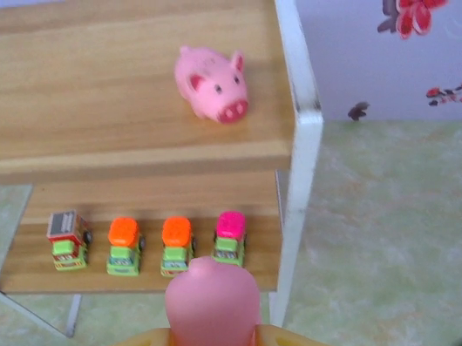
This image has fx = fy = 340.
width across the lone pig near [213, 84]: 39 mm
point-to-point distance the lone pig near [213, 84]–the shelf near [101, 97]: 80 mm
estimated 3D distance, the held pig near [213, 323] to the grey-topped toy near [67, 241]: 275 mm
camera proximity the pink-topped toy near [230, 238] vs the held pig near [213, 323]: the held pig
